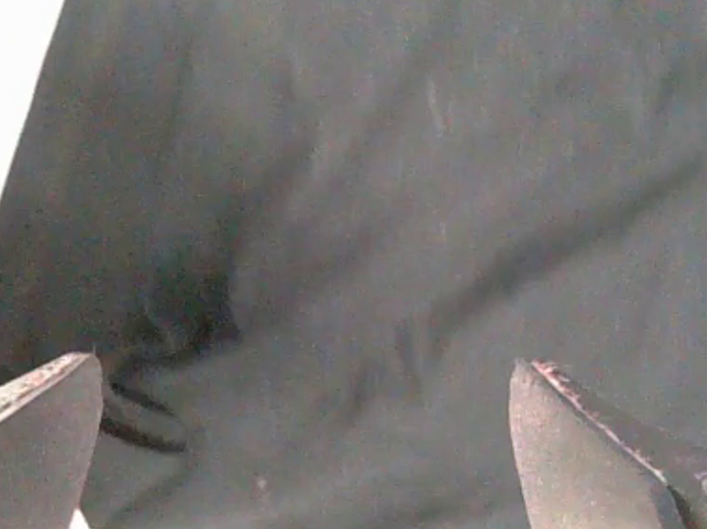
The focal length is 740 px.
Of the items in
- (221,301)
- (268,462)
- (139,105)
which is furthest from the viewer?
(268,462)

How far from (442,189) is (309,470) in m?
0.127

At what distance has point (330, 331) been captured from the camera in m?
0.269

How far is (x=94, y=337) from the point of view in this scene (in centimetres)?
25.1

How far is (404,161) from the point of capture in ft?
0.805

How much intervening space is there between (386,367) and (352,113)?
99 mm

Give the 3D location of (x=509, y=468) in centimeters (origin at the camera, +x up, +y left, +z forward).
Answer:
(-8.8, -6.8, 31.7)

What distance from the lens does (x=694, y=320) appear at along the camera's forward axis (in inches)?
11.72

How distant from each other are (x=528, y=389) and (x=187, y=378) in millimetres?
162

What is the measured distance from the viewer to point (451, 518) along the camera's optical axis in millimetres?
324

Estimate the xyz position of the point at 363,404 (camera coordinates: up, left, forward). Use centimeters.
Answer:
(-5.5, -0.4, 28.7)

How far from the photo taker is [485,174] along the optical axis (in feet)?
0.832

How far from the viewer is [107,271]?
0.791ft

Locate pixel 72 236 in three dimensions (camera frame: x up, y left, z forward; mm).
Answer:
(9, 91, 233)

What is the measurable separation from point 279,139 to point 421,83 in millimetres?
49

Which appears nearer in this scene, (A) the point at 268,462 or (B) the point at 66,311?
(B) the point at 66,311

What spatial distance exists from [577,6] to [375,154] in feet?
0.259

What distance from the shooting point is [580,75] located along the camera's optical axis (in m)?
0.246

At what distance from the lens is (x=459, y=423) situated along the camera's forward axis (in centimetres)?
30.0

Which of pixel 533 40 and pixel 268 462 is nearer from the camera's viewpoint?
pixel 533 40

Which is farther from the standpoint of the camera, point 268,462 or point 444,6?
point 268,462

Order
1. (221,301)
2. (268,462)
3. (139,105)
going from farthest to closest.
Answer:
(268,462) → (221,301) → (139,105)

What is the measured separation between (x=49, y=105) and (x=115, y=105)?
19 mm
